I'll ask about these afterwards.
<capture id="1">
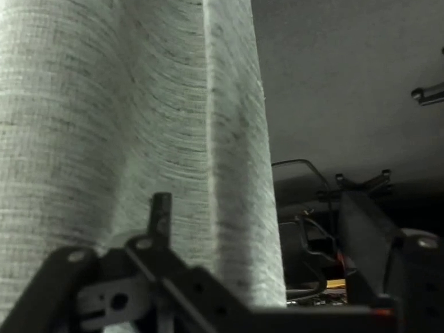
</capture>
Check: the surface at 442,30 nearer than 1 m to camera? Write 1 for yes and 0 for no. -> 0
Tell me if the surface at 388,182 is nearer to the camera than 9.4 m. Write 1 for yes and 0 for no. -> 1
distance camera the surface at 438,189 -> ~4.14 m
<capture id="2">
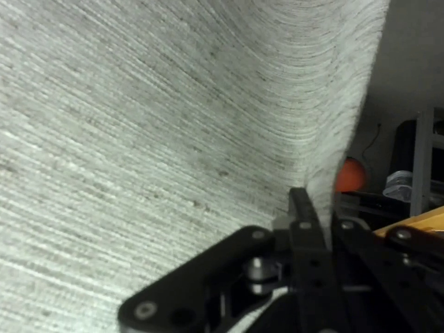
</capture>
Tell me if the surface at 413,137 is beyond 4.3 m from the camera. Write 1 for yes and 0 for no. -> 0
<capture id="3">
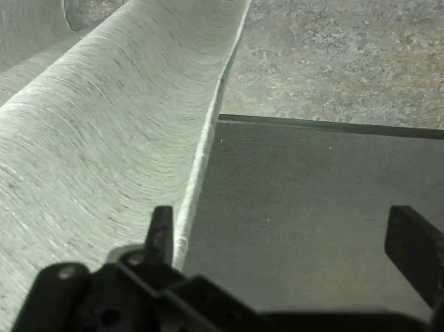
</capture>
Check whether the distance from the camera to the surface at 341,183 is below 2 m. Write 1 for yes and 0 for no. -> 1
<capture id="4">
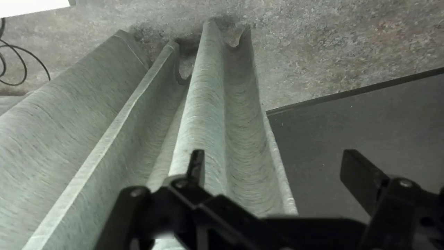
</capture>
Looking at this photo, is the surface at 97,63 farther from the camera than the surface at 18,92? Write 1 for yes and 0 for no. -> 0
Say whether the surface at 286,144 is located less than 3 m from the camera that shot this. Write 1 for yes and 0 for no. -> 1
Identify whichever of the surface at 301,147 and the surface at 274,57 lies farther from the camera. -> The surface at 301,147
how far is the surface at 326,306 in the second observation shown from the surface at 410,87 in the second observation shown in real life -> ~2.42 m
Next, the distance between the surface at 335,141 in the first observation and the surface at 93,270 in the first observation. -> ~3.06 m
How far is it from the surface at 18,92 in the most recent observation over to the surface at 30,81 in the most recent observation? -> ~0.11 m
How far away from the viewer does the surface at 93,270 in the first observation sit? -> ~0.11 m
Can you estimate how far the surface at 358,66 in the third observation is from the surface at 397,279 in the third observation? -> ~1.13 m
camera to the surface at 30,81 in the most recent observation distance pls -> ~1.38 m
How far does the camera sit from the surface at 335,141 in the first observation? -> ~3.05 m
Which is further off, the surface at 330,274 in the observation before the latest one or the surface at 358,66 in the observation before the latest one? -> The surface at 330,274 in the observation before the latest one
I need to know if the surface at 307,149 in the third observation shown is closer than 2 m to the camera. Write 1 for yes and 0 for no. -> 1
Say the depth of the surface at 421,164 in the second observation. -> ~2.13 m
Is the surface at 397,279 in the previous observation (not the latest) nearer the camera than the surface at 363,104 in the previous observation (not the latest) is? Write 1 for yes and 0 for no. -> 0
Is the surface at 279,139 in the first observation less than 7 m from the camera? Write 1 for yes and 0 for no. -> 1
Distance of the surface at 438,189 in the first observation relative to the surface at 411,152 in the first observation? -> ~1.05 m
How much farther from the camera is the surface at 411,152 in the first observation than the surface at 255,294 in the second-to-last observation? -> 1.17 m
